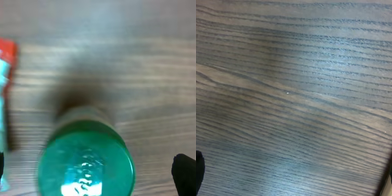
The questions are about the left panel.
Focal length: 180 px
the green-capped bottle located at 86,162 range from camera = 9.5cm
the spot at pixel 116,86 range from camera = 19.2cm
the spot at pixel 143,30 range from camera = 18.5cm
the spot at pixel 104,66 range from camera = 18.7cm
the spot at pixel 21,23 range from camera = 17.3cm
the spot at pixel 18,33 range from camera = 17.4cm
